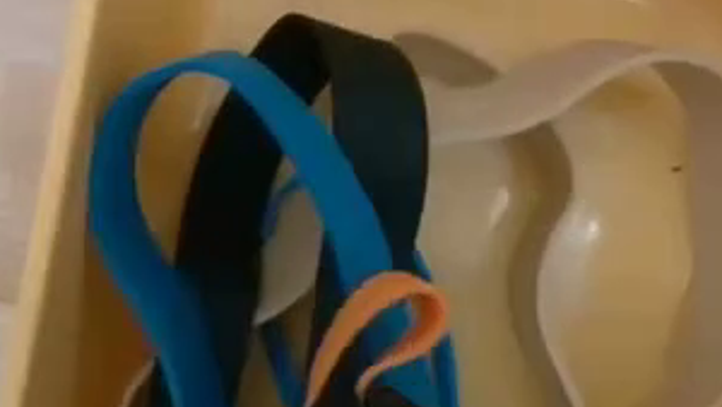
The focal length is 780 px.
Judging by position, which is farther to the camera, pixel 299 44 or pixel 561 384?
pixel 561 384

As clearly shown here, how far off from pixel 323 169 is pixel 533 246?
57 mm

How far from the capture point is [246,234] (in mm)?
132

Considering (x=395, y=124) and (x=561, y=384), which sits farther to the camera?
(x=561, y=384)

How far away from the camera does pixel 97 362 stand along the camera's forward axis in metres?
0.128

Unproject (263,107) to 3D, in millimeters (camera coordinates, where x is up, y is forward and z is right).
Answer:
(14, 119, -15)

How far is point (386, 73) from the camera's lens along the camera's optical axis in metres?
0.124

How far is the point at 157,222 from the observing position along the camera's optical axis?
0.467 feet

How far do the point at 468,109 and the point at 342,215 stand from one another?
0.113ft

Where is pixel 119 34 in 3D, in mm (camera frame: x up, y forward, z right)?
(24, 112, -35)

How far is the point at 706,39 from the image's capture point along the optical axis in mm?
160

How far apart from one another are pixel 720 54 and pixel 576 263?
48mm

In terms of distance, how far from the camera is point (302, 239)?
0.135 meters

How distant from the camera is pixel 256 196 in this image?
0.436ft

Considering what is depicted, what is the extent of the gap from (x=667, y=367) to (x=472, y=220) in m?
0.050

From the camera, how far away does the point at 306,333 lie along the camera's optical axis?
142 millimetres
